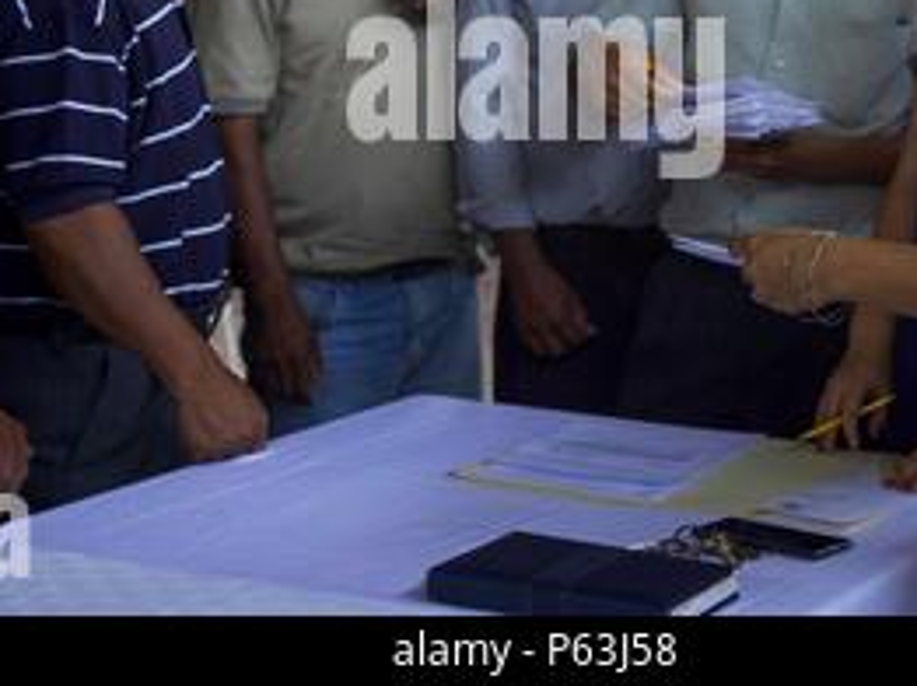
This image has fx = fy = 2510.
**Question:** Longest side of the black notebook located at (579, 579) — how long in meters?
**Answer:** Roughly 0.25 metres at its longest.

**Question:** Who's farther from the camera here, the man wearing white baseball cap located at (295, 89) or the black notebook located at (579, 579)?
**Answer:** The man wearing white baseball cap is the more distant one.

